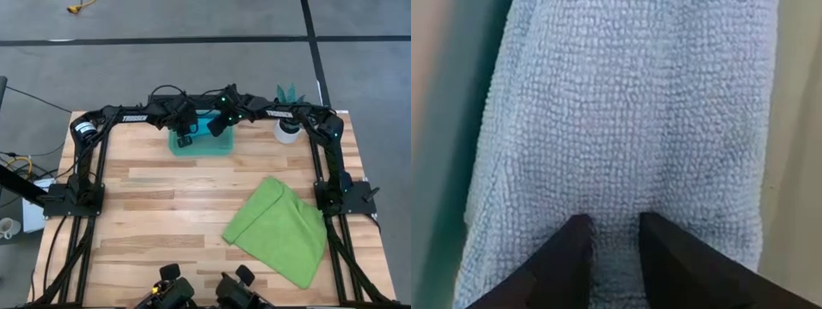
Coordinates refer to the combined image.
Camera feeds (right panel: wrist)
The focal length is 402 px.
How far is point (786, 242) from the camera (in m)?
0.108
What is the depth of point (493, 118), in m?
0.110
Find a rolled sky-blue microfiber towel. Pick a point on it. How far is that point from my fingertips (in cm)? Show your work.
Where the fingertips would meet: pixel (611, 231), depth ~ 11.0 cm
Rolled sky-blue microfiber towel: pixel (633, 95), depth ~ 10.0 cm
Forward = object depth - fingertip depth = 10.0 - 11.0 = -1.0 cm
Right of the fingertips ~ 0.5 cm
Down from the fingertips ~ -3.5 cm
Distance = sqrt(forward**2 + right**2 + down**2) = sqrt((-1.0)**2 + 0.5**2 + (-3.5)**2) = 3.7 cm
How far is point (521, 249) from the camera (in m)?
0.098
